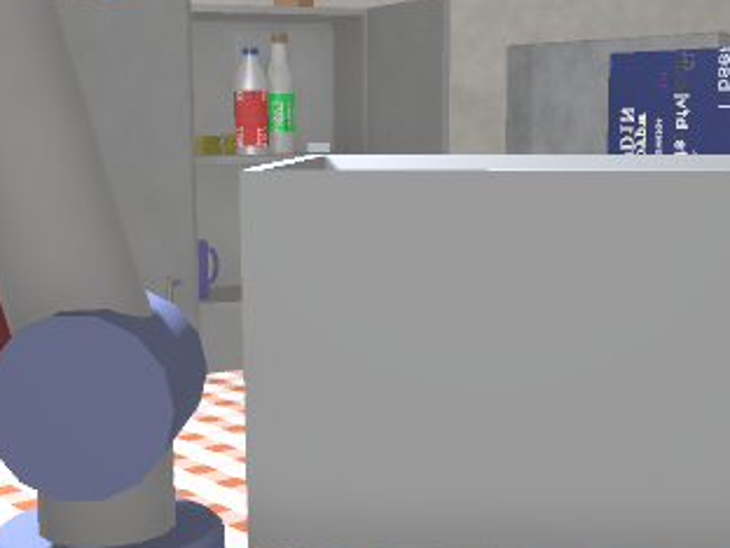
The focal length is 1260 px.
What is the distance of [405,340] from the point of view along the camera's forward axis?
0.707 metres

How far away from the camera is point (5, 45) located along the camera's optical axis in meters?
0.608

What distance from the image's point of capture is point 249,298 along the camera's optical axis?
0.713m

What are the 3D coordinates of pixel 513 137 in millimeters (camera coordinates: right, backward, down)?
(330, -2790, -303)

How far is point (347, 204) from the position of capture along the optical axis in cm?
70.1

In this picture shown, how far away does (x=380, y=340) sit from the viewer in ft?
2.326

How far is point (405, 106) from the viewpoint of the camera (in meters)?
2.257

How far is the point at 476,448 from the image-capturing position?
71.1 cm

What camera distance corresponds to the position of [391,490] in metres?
0.719

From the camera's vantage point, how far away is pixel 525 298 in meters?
0.698
